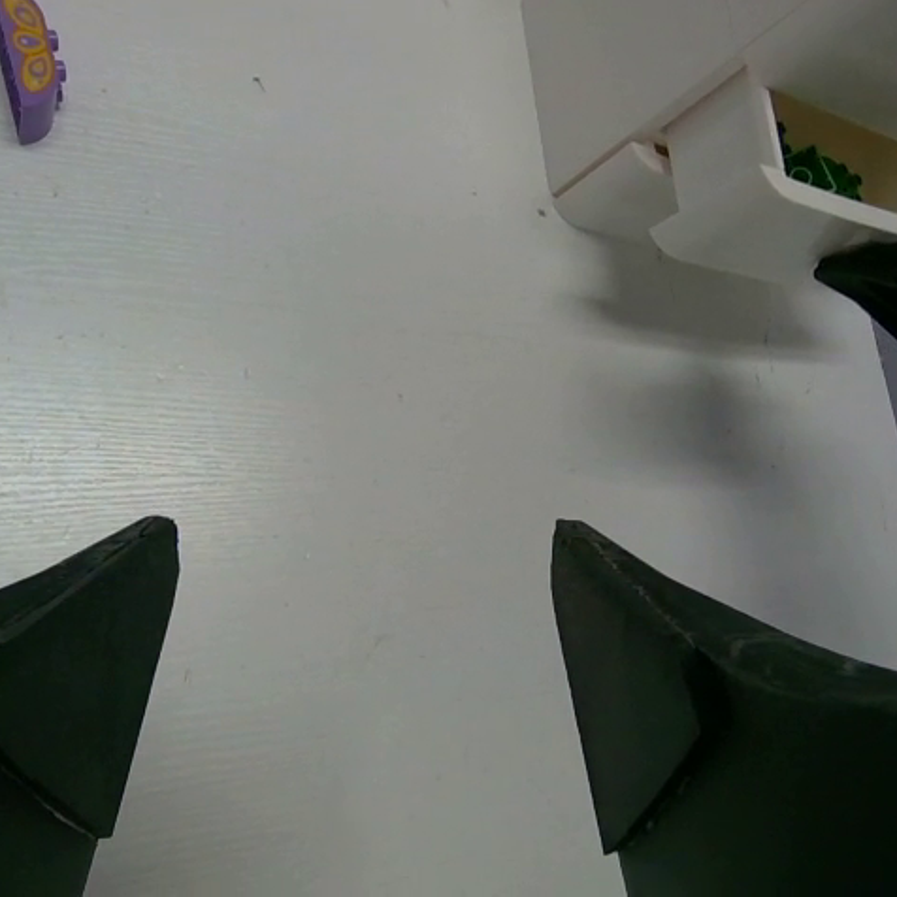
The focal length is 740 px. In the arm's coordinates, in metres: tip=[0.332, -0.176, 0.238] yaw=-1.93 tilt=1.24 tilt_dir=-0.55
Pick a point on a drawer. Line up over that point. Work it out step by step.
Drawer: pixel (747, 219)
Where the gripper would land: (138, 615)
Gap right in the picture ≈ 0.273 m
Gap up in the picture ≈ 0.216 m
Picture right, in the arm's axes = (cos(yaw), sin(yaw)) = (cos(-1.93), sin(-1.93)) = (-0.352, -0.936)
Picture up, in the arm's axes = (-sin(yaw), cos(yaw)) = (0.936, -0.352)
Move = gap right × picture right + gap up × picture up = 0.273 × (-0.352, -0.936) + 0.216 × (0.936, -0.352) = (0.106, -0.332) m
Goal = tip + move = (0.332, -0.176) + (0.106, -0.332) = (0.438, -0.508) m
Distance to move = √(0.106² + (-0.332)²) = 0.349 m
Lined up before the move (within 0.02 m)? 0.349 ≥ 0.02, so no
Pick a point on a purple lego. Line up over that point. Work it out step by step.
Purple lego: pixel (27, 44)
Where the gripper would land: (138, 615)
Gap right in the picture ≈ -0.086 m
Gap up in the picture ≈ 0.248 m
Picture right, in the arm's axes = (cos(yaw), sin(yaw)) = (cos(-1.93), sin(-1.93)) = (-0.352, -0.936)
Picture up, in the arm's axes = (-sin(yaw), cos(yaw)) = (0.936, -0.352)
Move = gap right × picture right + gap up × picture up = -0.086 × (-0.352, -0.936) + 0.248 × (0.936, -0.352) = (0.262, -0.007) m
Goal = tip + move = (0.332, -0.176) + (0.262, -0.007) = (0.594, -0.183) m
Distance to move = √(0.262² + (-0.007)²) = 0.262 m
Lined up before the move (within 0.02 m)? 0.262 ≥ 0.02, so no
